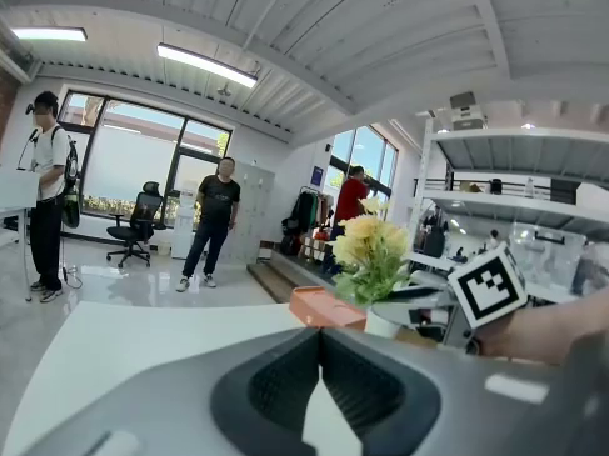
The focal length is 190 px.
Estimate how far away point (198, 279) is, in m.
2.232
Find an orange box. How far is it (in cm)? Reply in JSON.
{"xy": [314, 305], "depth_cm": 55.1}
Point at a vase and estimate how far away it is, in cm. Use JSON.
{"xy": [378, 325], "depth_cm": 25.5}
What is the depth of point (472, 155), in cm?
112.4
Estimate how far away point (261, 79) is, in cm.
213.3
